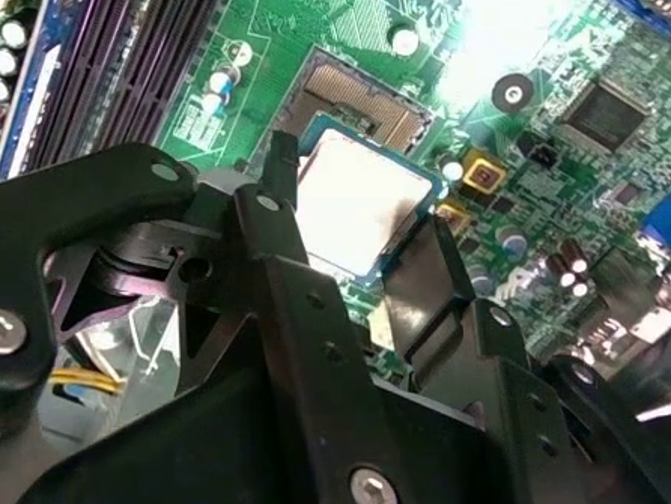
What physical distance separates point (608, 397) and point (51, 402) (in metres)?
0.234

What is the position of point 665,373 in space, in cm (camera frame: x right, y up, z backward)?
(9.2, -3.4, -17.0)

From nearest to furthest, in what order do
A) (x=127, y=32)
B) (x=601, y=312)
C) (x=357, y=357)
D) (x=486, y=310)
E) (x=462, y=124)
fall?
(x=357, y=357) → (x=486, y=310) → (x=127, y=32) → (x=462, y=124) → (x=601, y=312)

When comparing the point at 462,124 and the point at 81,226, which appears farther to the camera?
the point at 462,124

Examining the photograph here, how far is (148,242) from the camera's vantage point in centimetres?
10.3

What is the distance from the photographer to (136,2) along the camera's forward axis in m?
0.161

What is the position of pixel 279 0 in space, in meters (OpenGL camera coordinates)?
(-0.016, 0.070, -0.164)

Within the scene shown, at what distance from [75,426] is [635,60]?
26.8cm

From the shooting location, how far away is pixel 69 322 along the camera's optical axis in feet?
0.321

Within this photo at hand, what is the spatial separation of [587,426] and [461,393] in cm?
2.9

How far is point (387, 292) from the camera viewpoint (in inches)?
6.26

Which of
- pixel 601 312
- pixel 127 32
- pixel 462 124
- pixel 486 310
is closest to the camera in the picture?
pixel 486 310

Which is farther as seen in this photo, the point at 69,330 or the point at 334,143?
the point at 334,143

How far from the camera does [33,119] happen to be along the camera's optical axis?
6.33 inches

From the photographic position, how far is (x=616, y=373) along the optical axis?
17.7cm

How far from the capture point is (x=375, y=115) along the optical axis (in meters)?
0.181

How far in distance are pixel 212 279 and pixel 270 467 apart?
0.049m

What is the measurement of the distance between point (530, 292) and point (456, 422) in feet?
0.469

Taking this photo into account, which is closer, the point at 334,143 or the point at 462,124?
the point at 334,143

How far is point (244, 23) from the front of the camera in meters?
0.167

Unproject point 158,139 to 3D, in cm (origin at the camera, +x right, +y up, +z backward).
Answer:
(-5.6, 3.6, -18.6)

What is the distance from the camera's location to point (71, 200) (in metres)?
0.087
